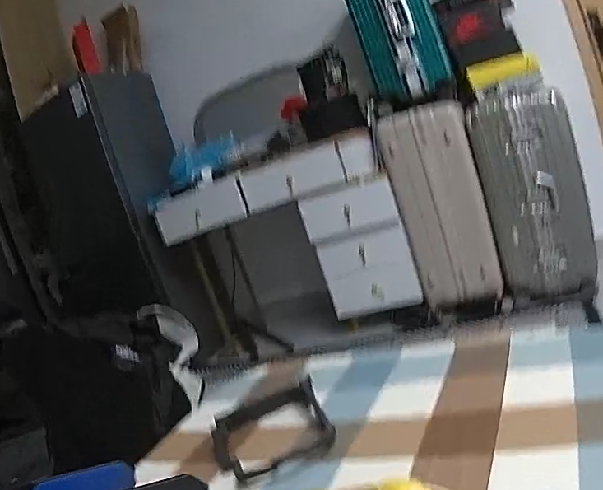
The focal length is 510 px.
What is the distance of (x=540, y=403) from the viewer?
37.9 cm

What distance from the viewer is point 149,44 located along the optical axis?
2515 millimetres

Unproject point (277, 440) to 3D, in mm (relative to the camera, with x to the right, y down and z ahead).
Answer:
(-26, 191, 475)

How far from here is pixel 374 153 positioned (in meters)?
1.801

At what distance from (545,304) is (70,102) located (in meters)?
2.143

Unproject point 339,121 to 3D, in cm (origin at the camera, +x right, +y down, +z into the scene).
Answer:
(12.9, -46.0, 183.3)

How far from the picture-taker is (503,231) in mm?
1644

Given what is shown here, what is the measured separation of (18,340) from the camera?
2.728 feet

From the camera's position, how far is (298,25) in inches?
87.88

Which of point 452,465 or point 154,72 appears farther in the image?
point 154,72

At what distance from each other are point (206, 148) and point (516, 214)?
4.613 ft

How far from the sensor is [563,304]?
5.233 ft

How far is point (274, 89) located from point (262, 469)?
2096mm

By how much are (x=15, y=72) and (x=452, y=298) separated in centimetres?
244.2

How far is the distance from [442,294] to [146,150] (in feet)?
4.985

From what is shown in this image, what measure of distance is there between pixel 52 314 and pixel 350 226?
1802 mm

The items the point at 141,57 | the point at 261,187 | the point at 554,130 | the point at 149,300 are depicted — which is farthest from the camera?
the point at 141,57

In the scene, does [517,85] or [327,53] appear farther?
[327,53]

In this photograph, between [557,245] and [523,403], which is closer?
[523,403]

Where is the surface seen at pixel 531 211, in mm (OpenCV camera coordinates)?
(754, -142, 1575)

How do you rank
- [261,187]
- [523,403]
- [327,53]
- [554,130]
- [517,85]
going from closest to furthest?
[523,403]
[554,130]
[517,85]
[327,53]
[261,187]

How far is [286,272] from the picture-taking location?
249.5cm

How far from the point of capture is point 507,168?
1579 mm
